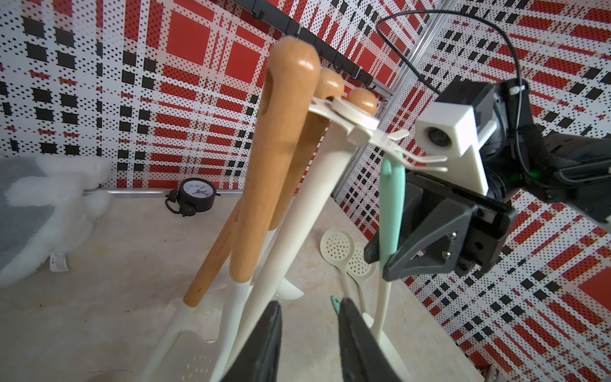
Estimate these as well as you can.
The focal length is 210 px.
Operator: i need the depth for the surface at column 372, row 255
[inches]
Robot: About 7.4 in.
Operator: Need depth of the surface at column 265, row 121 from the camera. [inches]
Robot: About 3.2 in.
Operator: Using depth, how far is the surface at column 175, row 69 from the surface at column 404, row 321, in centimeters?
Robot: About 79.7 cm.
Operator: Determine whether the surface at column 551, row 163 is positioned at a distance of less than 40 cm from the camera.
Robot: Yes.
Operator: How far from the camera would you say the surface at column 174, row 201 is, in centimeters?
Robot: About 53.3 cm.
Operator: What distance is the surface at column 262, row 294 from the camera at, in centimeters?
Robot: About 14.1 cm.
